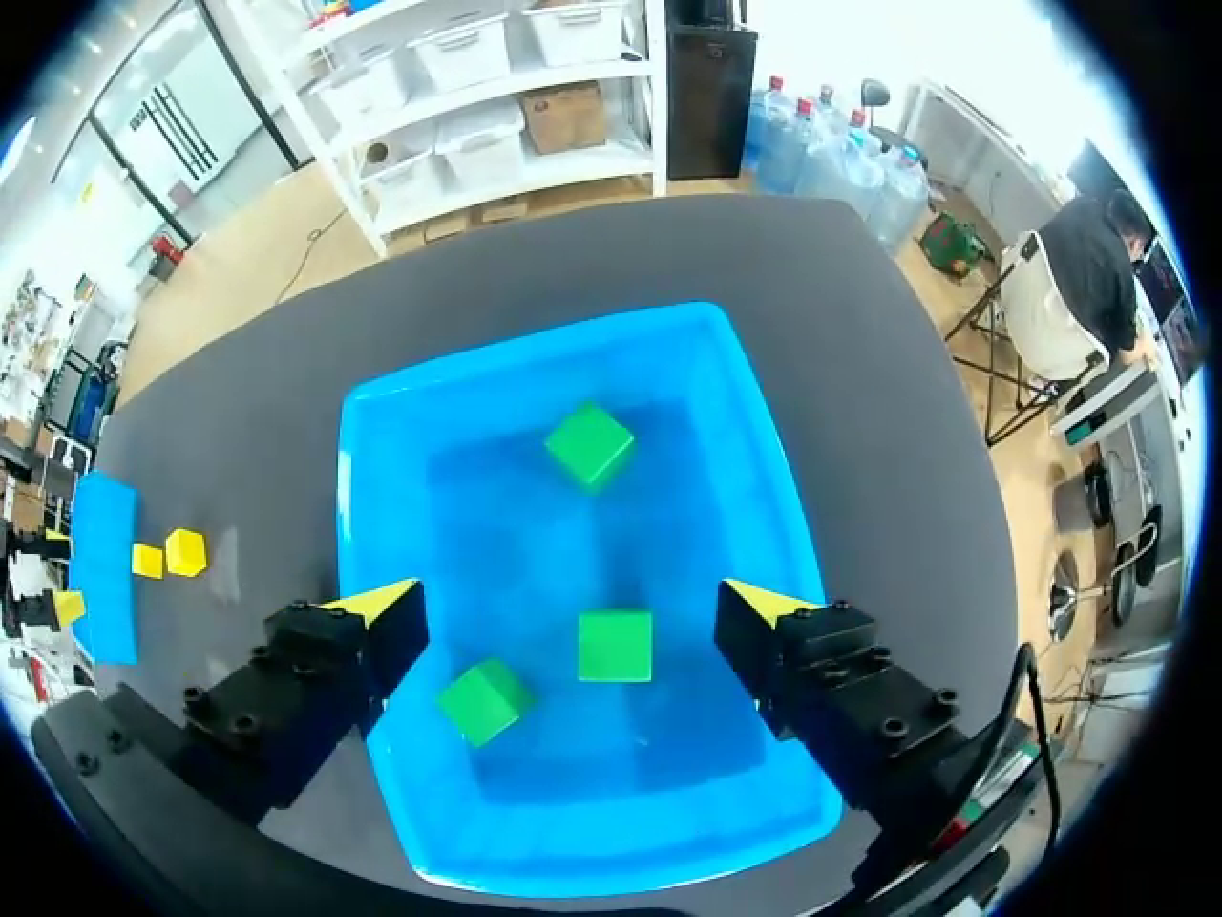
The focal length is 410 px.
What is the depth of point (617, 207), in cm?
28.4
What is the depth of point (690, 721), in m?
0.160
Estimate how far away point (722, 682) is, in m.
0.165
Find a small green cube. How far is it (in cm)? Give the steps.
Position in the image: (592, 444)
Endpoints: (566, 419), (617, 470)
Size in the image = √((617 - 566)² + (470 - 419)²) = 72 px
Actual size ≈ 3.3 cm
Depth = focal length · actual size / size in the image = 410 · 3.3 / 72 = 18.8 cm
